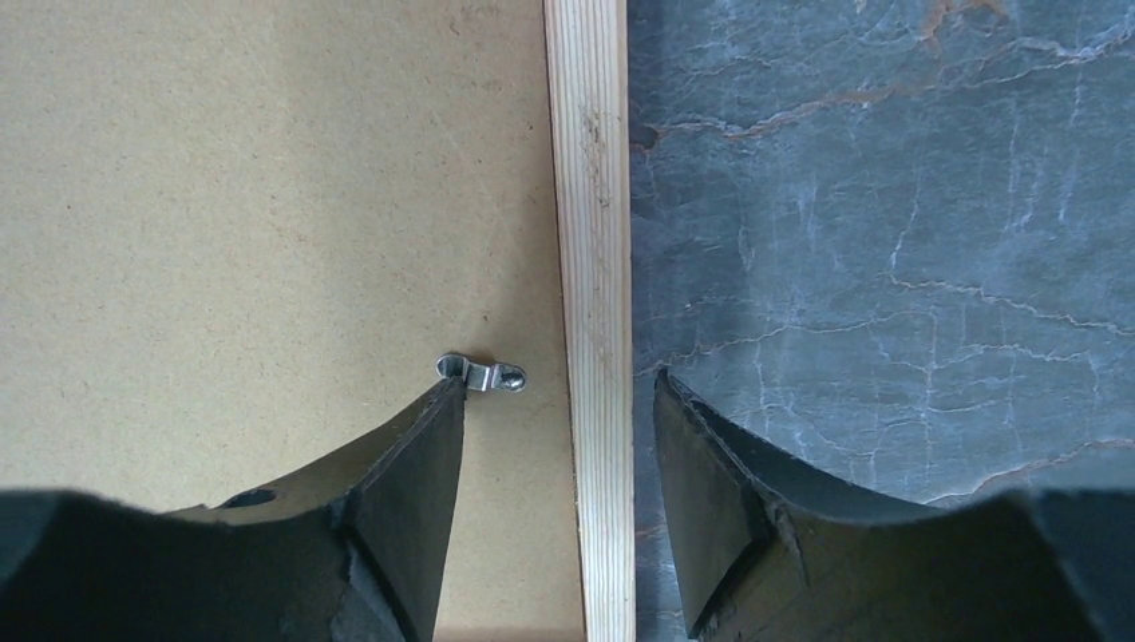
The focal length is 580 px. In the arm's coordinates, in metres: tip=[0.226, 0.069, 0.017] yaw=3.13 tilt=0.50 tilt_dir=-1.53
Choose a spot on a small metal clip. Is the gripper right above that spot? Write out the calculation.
Small metal clip: pixel (486, 377)
Where the gripper would land: (560, 366)
Offset right in the image ~ -0.021 m
Offset up in the image ~ -0.003 m
Image right, in the arm's axes = (cos(yaw), sin(yaw)) = (cos(3.13), sin(3.13)) = (-1.000, 0.012)
Image up, in the arm's axes = (-sin(yaw), cos(yaw)) = (-0.012, -1.000)
Move = offset right * image right + offset up * image up = -0.021 * (-1.000, 0.012) + (-0.003) * (-0.012, -1.000) = (0.021, 0.003) m
New position = tip + move = (0.226, 0.069) + (0.021, 0.003) = (0.247, 0.072) m
Length of the move = sqrt(0.021**2 + 0.003**2) = 0.021 m
Lined up (within 0.02 m)? 0.021 >= 0.02, so no
